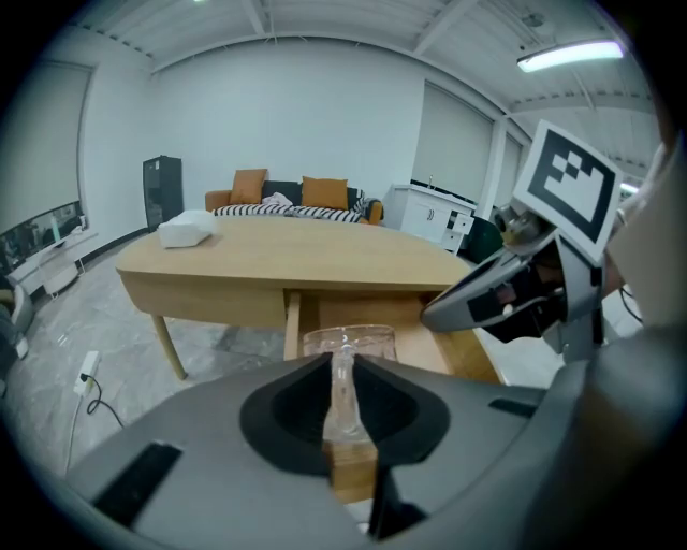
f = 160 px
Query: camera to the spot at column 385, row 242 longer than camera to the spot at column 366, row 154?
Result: no
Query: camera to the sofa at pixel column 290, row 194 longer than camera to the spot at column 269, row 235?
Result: yes
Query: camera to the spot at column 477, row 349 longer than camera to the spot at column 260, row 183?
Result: no
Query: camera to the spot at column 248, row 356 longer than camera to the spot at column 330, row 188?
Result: no
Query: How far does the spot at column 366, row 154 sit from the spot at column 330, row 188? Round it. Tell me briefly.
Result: 68 cm
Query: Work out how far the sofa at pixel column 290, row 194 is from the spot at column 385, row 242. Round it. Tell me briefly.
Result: Somewhere around 165 cm.
